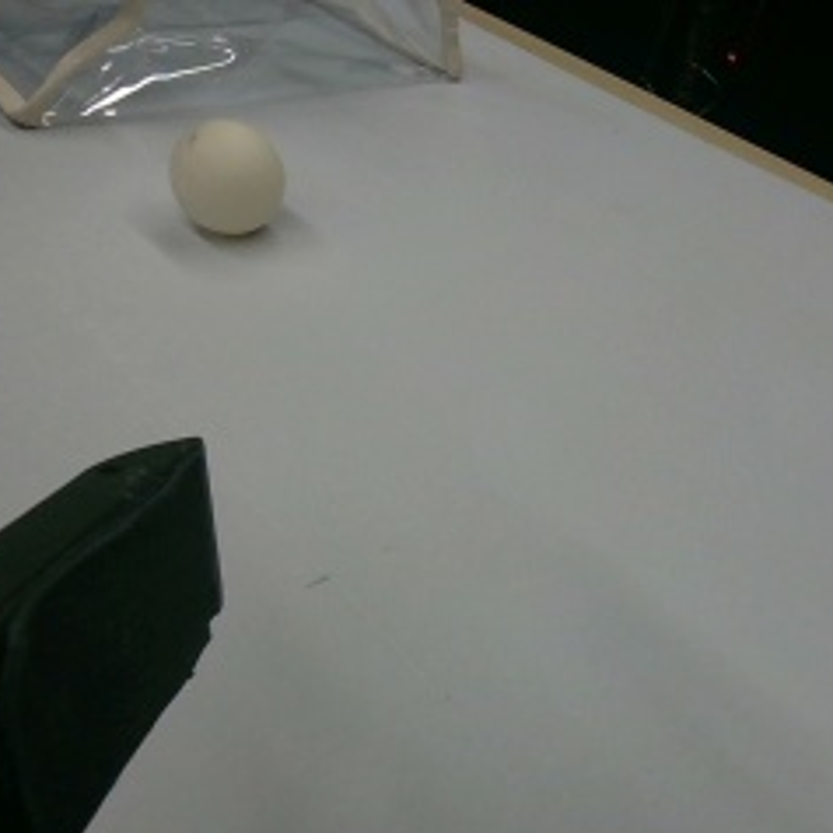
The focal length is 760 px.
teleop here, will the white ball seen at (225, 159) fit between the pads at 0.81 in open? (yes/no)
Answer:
no
